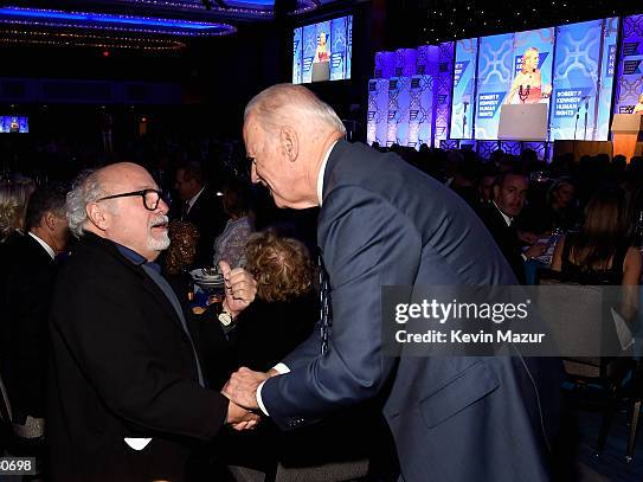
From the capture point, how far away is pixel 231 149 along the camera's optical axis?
16.3 m

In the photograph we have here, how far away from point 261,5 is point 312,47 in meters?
2.08

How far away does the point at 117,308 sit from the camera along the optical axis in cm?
191

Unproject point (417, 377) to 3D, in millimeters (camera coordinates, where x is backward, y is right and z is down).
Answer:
(-1629, 248, 353)

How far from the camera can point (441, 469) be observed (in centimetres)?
163

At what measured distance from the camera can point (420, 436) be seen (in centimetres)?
165

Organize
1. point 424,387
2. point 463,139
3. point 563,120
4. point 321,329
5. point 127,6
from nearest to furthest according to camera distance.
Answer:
point 424,387
point 321,329
point 563,120
point 463,139
point 127,6

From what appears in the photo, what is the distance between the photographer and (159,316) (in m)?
2.02

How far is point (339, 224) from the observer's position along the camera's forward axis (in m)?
1.56

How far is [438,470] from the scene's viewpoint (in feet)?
5.36

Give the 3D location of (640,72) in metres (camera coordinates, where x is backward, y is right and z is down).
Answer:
(-10.90, 5.50, -2.91)

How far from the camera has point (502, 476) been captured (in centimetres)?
163

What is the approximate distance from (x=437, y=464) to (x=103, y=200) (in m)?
1.39

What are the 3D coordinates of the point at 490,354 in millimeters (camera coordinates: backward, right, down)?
(-1629, 438, 294)

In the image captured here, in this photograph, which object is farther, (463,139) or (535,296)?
(463,139)

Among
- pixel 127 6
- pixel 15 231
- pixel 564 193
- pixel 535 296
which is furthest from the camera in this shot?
pixel 127 6

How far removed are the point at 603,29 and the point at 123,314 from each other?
12.0 meters

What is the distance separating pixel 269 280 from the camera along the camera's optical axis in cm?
279

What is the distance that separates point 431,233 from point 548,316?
2069 millimetres

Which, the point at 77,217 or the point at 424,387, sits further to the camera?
the point at 77,217

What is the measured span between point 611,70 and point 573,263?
29.2 ft

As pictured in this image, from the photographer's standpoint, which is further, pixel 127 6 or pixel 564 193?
pixel 127 6

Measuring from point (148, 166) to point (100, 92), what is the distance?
57.3 ft
